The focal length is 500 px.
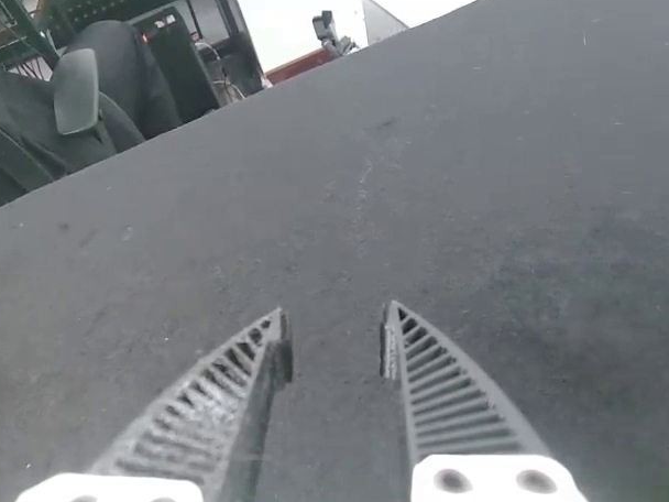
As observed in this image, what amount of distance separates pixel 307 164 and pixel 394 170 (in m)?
0.060

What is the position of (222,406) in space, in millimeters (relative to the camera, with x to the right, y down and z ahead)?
(-22, 31, 100)

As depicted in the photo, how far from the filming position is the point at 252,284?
0.927ft

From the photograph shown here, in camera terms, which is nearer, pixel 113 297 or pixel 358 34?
pixel 113 297

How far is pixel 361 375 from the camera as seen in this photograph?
0.234m

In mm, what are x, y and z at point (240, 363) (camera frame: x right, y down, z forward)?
(-22, 26, 115)

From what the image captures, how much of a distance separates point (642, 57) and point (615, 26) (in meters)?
0.040

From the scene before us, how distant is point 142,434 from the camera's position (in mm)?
92

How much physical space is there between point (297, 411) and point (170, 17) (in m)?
1.215

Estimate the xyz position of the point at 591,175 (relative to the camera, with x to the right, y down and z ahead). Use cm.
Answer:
(13.9, -4.1, 27.3)

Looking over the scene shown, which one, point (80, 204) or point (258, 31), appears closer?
point (80, 204)

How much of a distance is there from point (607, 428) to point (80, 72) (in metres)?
0.769

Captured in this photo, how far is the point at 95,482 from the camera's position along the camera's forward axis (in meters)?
0.078

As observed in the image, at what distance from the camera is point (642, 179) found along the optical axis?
26.3cm

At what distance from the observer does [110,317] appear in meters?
0.293

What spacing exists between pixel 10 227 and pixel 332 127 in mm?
251

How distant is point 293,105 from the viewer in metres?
0.381

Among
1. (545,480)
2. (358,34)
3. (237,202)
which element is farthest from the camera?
(358,34)

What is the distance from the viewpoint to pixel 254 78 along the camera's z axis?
1.363 m

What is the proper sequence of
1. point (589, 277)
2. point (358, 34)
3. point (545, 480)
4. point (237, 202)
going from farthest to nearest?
point (358, 34) > point (237, 202) > point (589, 277) > point (545, 480)

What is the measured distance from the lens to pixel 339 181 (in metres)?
0.317

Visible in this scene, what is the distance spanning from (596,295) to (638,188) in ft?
0.232

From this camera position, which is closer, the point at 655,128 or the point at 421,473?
the point at 421,473
